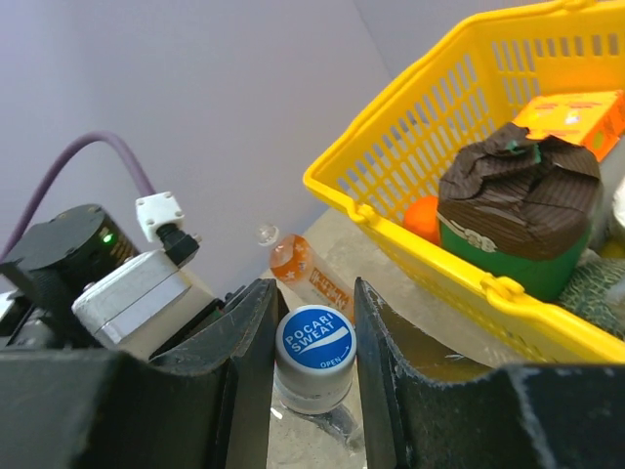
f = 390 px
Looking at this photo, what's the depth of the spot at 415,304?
About 0.557 meters.
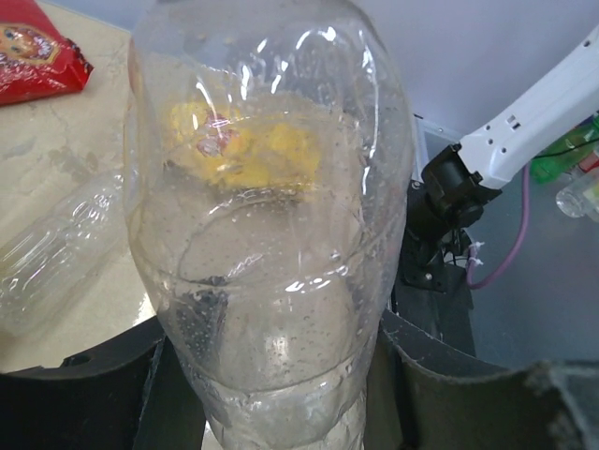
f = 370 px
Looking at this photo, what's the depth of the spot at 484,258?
About 0.578 meters.
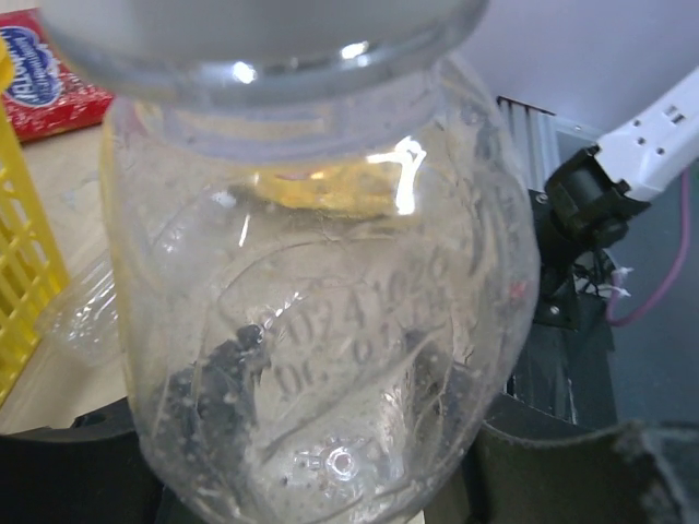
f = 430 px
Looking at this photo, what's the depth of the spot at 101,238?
About 0.422 meters.
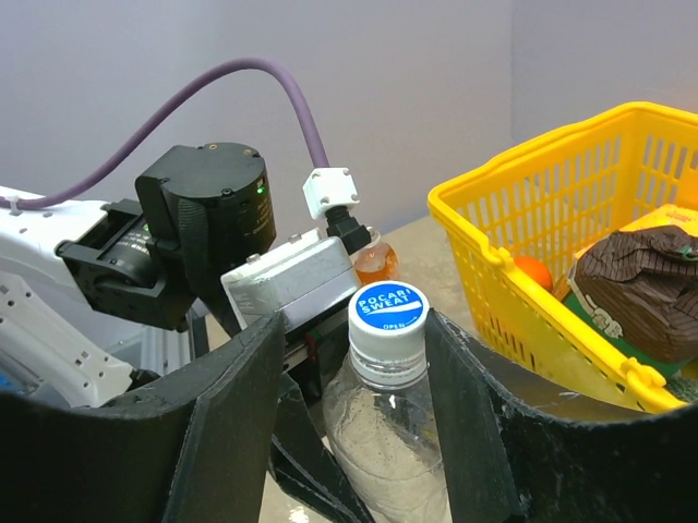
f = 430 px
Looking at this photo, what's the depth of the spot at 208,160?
About 0.230 meters.
